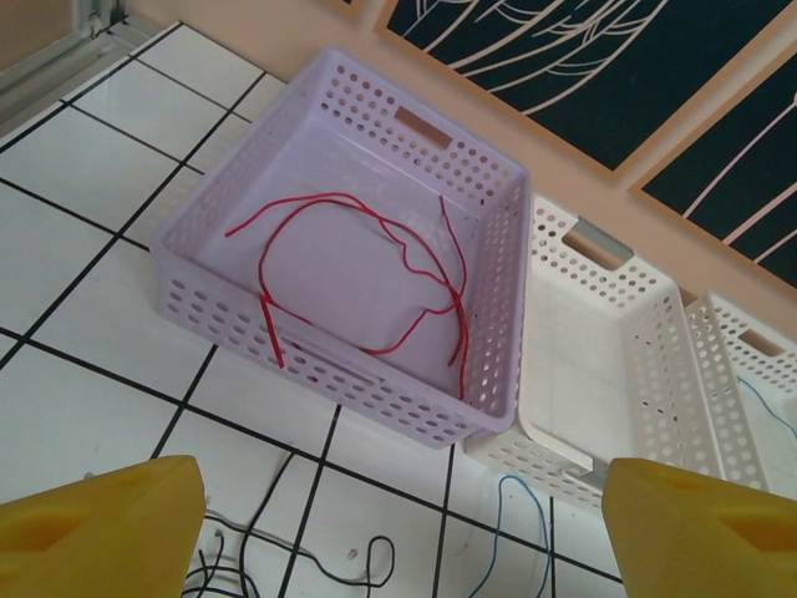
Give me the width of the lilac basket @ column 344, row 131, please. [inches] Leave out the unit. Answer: 9.9
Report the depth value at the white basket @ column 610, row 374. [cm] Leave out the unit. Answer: 54.0
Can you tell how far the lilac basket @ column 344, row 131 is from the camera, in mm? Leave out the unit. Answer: 546
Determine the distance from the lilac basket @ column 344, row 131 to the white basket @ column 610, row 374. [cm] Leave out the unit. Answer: 39.8
